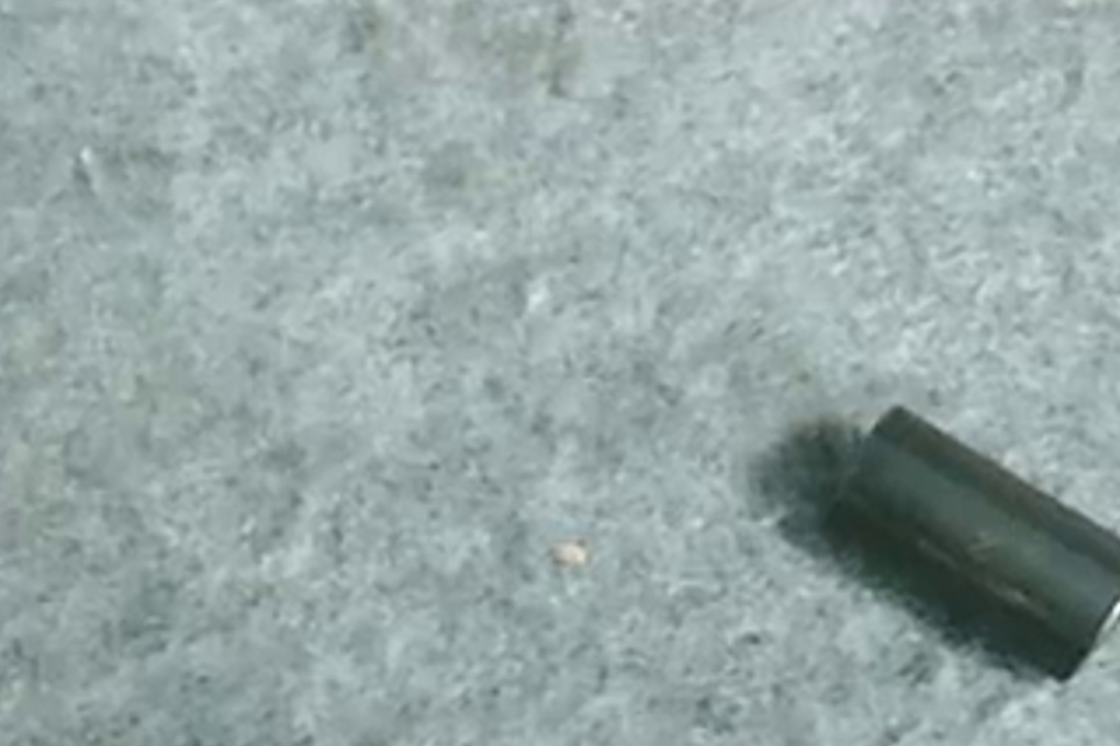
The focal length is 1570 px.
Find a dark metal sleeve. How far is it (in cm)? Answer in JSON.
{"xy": [1006, 555], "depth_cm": 17.5}
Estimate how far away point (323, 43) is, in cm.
22.0
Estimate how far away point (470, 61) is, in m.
0.219
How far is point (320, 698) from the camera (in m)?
0.183
